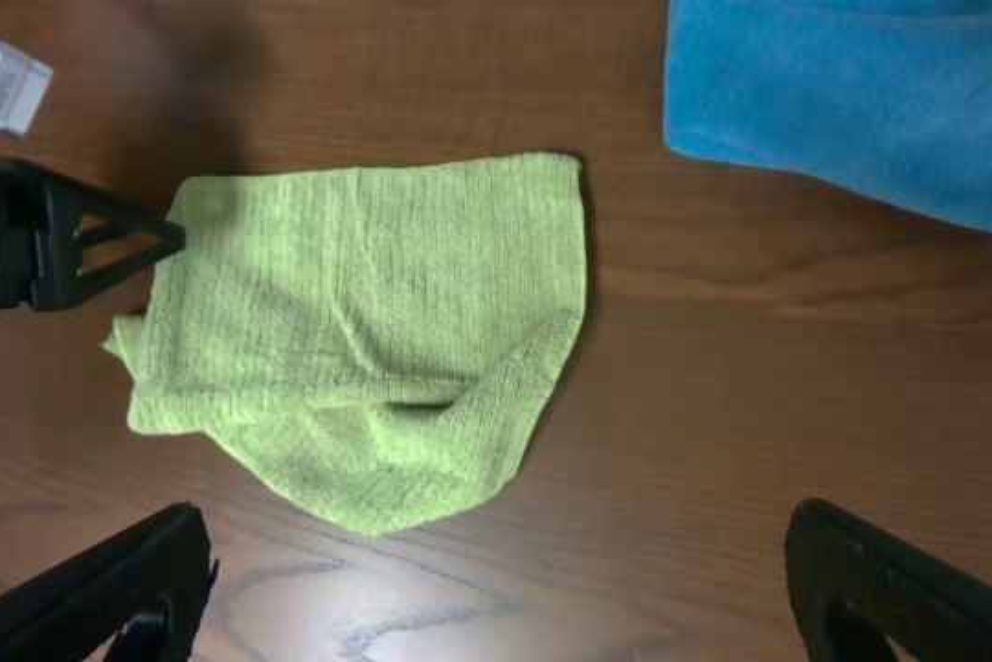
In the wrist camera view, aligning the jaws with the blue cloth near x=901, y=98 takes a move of 7.6 inches right and 2.1 inches up.
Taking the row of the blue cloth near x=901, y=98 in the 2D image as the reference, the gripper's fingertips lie below it.
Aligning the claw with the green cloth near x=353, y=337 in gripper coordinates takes 3.4 inches left and 3.5 inches down.
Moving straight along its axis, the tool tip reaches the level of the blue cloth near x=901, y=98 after 9.1 inches.
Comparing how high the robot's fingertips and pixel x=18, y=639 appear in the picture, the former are higher.
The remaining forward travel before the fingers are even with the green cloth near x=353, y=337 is 10.4 inches.
